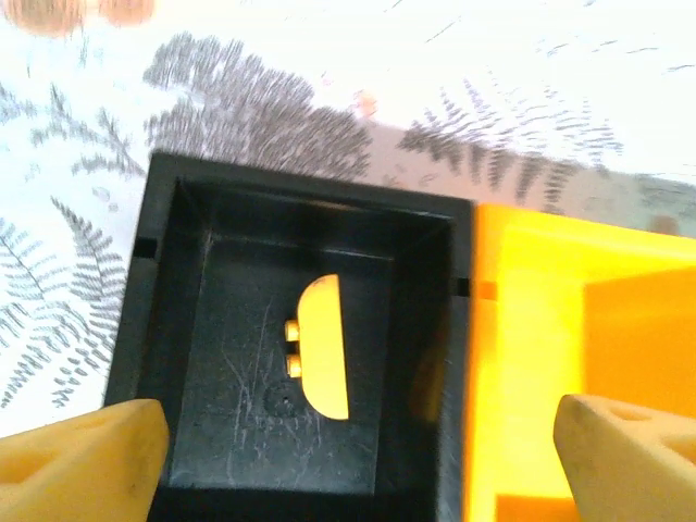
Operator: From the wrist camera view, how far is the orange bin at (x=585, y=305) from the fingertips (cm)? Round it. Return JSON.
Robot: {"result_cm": 21}
